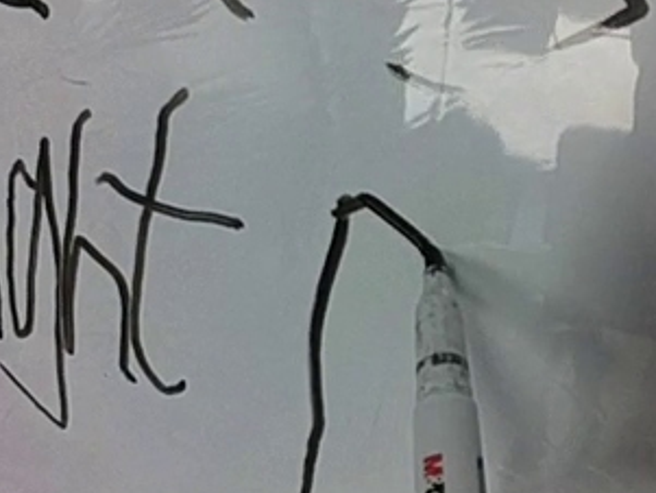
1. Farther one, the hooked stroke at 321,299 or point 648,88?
the hooked stroke at 321,299
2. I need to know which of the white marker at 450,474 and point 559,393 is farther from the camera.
point 559,393
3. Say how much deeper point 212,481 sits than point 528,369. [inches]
2.0 inches
